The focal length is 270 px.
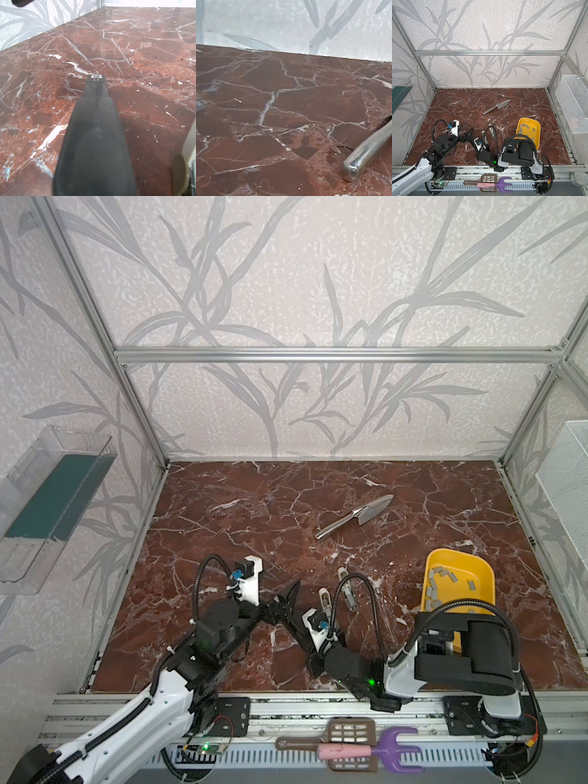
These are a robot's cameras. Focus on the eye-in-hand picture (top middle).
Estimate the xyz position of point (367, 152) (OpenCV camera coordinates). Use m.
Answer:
(0.087, 0.061, 0.325)

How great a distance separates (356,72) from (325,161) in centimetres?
26.5

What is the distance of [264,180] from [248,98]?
0.494ft

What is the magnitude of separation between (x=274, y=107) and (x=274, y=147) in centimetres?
8.2

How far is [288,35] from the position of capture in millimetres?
614

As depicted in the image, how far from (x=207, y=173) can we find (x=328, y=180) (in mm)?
123

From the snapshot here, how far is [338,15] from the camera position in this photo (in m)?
0.611

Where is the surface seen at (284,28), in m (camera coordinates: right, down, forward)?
(-0.010, -0.125, 0.606)

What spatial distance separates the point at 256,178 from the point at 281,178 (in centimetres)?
2.6

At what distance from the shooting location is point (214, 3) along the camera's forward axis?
56.9 cm

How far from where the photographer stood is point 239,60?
53.0cm

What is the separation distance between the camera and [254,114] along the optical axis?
414 millimetres

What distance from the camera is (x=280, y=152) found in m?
0.356

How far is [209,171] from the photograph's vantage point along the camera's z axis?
0.325 m

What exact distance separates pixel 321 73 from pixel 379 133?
0.694 feet

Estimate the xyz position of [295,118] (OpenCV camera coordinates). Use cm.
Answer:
(0.4, 2.9, 41.5)

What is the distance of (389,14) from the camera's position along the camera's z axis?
24.66 inches

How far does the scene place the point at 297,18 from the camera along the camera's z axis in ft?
1.973
